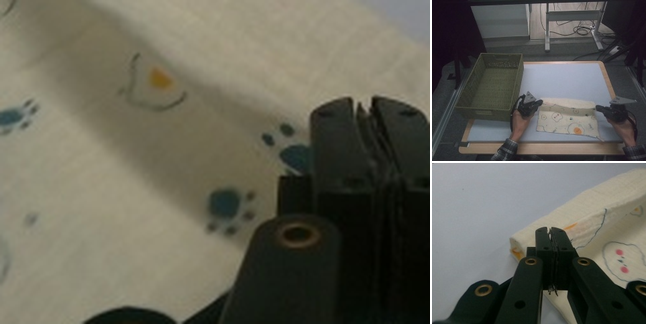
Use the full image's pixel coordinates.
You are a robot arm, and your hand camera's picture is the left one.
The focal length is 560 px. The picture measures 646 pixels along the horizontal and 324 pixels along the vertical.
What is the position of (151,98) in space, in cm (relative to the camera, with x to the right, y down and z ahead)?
(-2.1, -2.2, 19.3)

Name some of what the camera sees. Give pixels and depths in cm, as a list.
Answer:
- cloth [29, 139]: 20.0 cm

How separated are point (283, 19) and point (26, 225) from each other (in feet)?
0.342

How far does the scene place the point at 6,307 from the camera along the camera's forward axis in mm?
165

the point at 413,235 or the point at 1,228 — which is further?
the point at 1,228

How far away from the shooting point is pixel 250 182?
170 millimetres

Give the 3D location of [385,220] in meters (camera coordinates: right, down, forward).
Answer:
(0.025, 0.009, 0.080)

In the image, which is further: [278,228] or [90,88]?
[90,88]

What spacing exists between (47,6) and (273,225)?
0.611 feet

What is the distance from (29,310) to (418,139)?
119 millimetres

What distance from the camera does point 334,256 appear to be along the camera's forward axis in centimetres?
6.7

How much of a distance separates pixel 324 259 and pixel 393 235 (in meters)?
0.016

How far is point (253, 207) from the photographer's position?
0.166 meters

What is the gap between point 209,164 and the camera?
17.6 cm

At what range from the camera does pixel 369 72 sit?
0.562 feet

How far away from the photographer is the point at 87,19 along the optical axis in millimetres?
219

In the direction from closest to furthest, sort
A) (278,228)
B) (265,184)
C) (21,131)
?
(278,228)
(265,184)
(21,131)

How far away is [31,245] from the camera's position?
0.584ft
